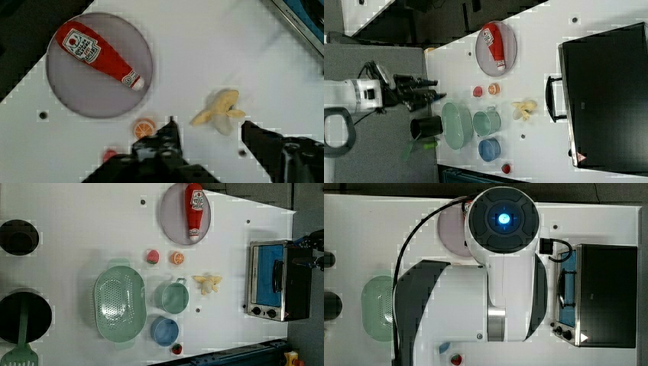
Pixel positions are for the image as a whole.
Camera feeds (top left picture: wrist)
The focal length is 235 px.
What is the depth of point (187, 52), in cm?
58.3
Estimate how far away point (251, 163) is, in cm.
57.7
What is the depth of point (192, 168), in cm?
8.7
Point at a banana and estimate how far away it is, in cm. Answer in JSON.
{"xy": [219, 111], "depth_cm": 57.6}
